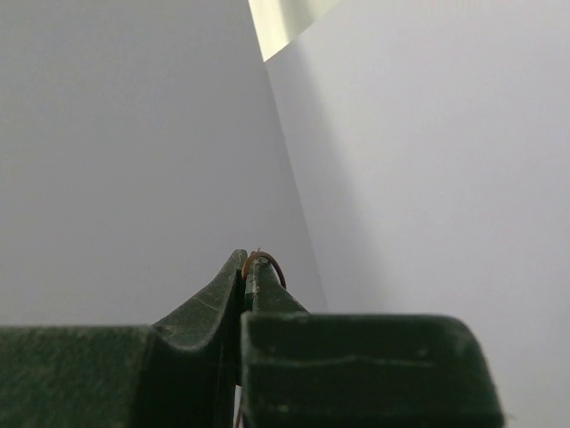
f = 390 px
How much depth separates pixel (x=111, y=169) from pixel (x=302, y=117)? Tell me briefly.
About 9.3 cm further away.
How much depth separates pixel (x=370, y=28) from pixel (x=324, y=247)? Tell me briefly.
About 24.5 cm further away.
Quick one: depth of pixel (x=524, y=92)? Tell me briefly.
33.4 cm from the camera.
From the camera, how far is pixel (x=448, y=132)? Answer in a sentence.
That's 40.6 cm.
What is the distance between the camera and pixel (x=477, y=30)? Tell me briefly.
Close to 35.6 cm.
